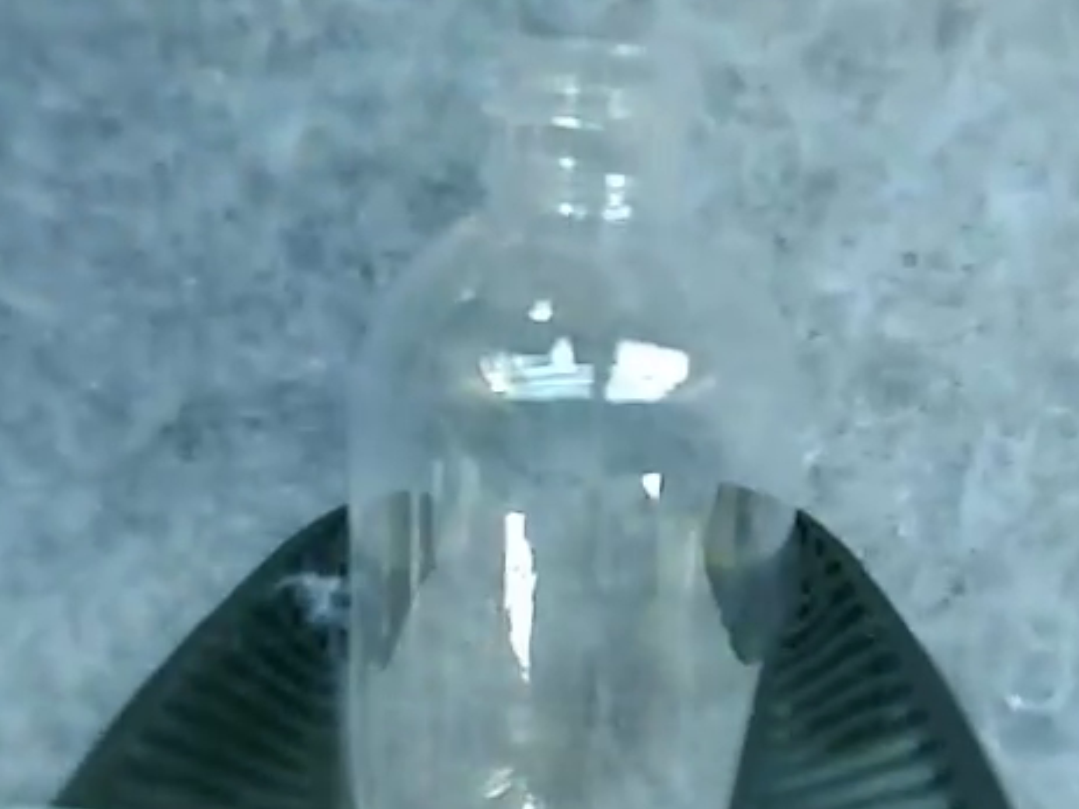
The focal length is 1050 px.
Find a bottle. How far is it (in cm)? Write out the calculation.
Pixel: (576, 462)
Opposite edges: (350, 460), (800, 464)
Size in pixels = √((800 - 350)² + (464 - 460)²) = 450 px
True size ≈ 5.1 cm
Depth = focal length · true size / size in pixels = 1050 · 5.1 / 450 = 11.9 cm
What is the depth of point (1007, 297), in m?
0.119
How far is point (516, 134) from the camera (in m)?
0.110
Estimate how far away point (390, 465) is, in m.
0.111
